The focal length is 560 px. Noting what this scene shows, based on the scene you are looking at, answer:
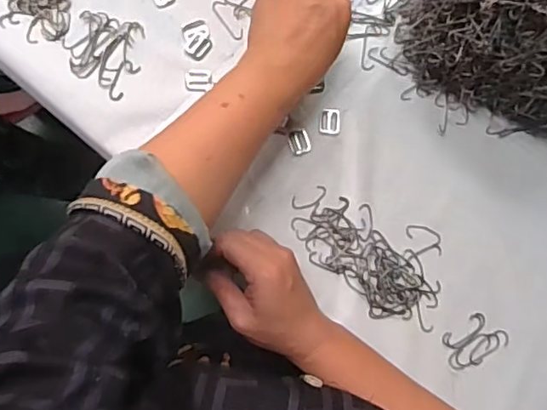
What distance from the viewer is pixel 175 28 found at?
50.1cm

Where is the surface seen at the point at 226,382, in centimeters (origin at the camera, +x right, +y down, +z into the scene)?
(-3.0, 11.3, 35.8)

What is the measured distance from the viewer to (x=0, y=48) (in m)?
0.479

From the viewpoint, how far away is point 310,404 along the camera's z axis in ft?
1.150

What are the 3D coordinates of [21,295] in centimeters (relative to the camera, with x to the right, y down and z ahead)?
(-13.1, 4.7, 29.0)

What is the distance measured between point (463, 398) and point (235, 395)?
232 mm

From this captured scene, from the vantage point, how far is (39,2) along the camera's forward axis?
491 mm

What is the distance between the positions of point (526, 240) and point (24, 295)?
0.430 metres

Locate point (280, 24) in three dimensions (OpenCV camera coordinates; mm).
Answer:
(5, -135, 422)

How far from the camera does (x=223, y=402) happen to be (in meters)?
0.346

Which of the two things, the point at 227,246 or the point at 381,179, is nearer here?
the point at 227,246

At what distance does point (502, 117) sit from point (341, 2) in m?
0.200

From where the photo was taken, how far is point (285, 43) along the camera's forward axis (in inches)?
16.38

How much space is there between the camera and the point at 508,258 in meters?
0.518

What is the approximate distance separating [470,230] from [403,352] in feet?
0.414

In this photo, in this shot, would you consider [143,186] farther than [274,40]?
No

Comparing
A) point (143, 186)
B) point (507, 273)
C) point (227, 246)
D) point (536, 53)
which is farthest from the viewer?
point (507, 273)

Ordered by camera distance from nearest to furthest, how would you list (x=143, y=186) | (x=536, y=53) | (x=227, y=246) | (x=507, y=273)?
(x=143, y=186), (x=227, y=246), (x=536, y=53), (x=507, y=273)

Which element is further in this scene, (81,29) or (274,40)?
(81,29)

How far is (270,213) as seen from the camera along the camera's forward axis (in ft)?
1.610

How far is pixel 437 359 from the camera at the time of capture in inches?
19.21

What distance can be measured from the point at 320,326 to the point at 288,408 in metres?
0.095

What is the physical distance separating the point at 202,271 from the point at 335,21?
218 mm
